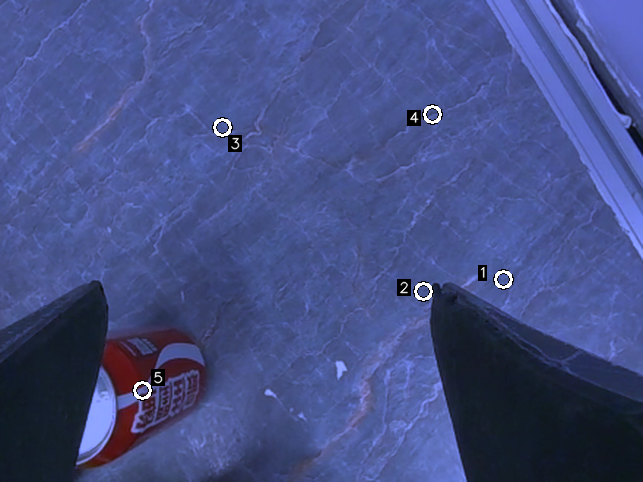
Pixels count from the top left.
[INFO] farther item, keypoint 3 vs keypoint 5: keypoint 3
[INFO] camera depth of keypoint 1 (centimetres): 34.6
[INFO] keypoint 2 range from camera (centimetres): 35.1
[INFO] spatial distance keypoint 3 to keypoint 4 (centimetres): 13.6
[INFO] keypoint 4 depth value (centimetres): 36.1
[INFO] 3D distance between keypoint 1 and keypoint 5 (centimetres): 21.3
